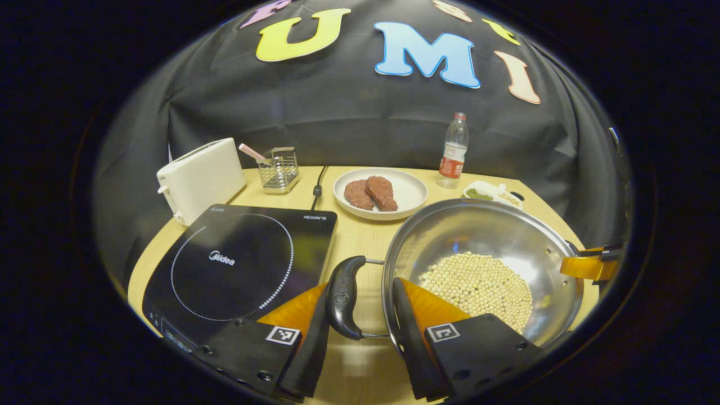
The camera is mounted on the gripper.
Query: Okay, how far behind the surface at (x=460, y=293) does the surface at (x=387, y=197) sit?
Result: From the camera, the surface at (x=387, y=197) is more distant than the surface at (x=460, y=293) by 189 millimeters.
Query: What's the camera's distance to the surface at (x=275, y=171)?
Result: Looking through the camera, the surface at (x=275, y=171) is about 405 millimeters away.
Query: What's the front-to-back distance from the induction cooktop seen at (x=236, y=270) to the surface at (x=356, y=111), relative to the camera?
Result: Depth-wise, the surface at (x=356, y=111) exceeds the induction cooktop seen at (x=236, y=270) by 294 millimeters.
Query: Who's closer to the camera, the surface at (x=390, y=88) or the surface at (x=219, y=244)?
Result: Between the surface at (x=219, y=244) and the surface at (x=390, y=88), the nearer to the camera turns out to be the surface at (x=219, y=244).
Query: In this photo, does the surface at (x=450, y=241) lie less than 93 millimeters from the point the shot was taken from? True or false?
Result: False
